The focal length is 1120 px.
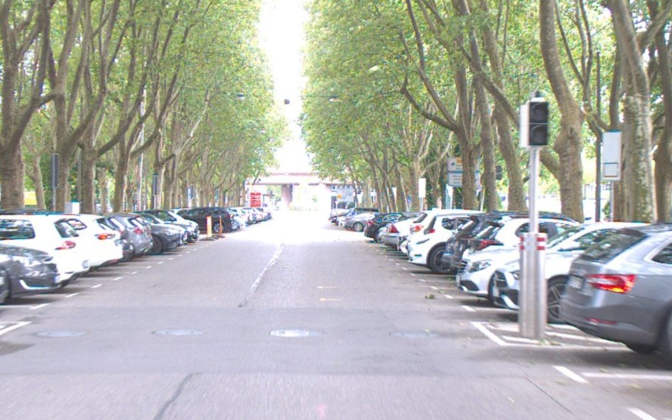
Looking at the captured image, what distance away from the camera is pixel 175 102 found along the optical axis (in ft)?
236

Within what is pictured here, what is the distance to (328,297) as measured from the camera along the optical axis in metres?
20.1

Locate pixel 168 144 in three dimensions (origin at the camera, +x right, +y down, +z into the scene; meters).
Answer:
(-11.44, -4.28, 76.29)

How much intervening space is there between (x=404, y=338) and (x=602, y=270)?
2916mm

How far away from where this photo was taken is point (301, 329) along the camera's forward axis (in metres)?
14.8

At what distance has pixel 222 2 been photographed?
6499 cm

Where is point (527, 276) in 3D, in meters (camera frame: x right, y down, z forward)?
(2.46, 0.81, 14.48)

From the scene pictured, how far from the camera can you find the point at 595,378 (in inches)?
418

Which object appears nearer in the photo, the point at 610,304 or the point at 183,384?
the point at 183,384

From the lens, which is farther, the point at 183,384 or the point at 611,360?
the point at 611,360

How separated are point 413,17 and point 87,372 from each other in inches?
1719

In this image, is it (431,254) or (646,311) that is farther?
(431,254)

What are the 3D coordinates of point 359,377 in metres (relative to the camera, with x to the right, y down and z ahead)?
(0.22, 1.47, 10.33)

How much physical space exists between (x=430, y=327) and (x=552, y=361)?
133 inches

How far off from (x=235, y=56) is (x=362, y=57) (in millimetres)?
11013

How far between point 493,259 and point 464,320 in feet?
10.4

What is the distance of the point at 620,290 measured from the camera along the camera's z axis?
11.7 meters

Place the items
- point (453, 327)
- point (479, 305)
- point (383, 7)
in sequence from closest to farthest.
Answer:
point (453, 327), point (479, 305), point (383, 7)

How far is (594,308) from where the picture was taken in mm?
11949

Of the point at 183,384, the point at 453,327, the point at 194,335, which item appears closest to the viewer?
the point at 183,384

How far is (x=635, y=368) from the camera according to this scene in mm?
11468

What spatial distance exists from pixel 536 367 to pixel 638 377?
989mm

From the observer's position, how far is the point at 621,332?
38.4ft
